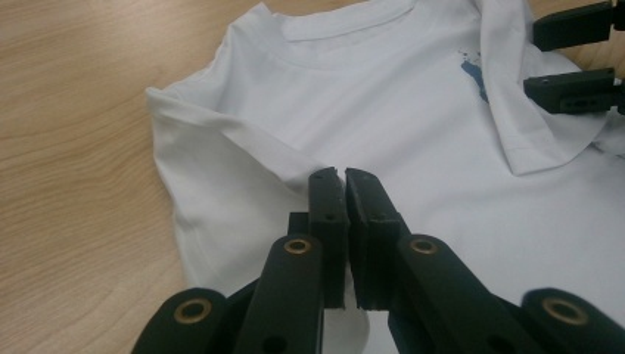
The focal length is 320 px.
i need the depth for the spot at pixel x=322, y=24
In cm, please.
20.8
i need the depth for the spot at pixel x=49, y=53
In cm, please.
16.7
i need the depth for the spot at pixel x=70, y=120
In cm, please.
15.3
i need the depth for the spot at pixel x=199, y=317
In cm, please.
5.5
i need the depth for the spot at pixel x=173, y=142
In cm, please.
13.8
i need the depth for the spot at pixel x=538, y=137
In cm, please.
18.6
